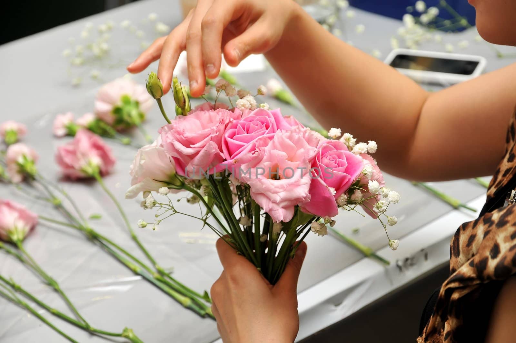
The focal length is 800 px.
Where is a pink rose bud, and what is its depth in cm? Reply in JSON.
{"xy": [85, 156], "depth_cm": 92.9}
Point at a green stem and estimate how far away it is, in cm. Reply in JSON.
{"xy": [50, 282], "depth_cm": 80.3}
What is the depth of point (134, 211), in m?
0.894
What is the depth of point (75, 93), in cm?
113.0
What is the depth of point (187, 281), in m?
0.804
